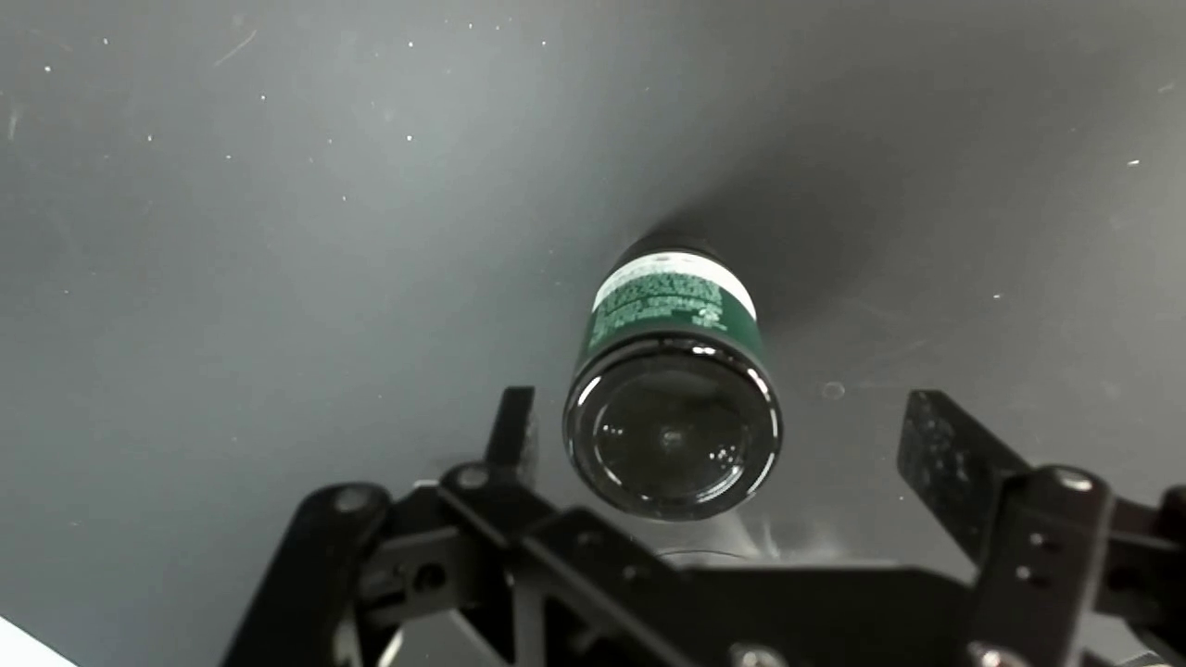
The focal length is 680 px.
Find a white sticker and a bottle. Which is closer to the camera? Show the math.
White sticker: at (664, 262), depth ≈ 22.9 cm
Bottle: at (673, 415), depth ≈ 18.6 cm
Compare the depths: 18.6 < 22.9
Closer to the camera: bottle
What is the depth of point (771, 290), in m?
0.30
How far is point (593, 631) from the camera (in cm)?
8.5
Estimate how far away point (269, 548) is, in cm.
39.9
